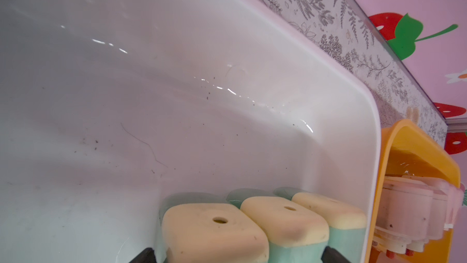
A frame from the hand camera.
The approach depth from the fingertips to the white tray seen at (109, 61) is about 0.07 m.
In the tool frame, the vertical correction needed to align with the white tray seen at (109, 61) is 0.09 m up.
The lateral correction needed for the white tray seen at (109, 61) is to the left.
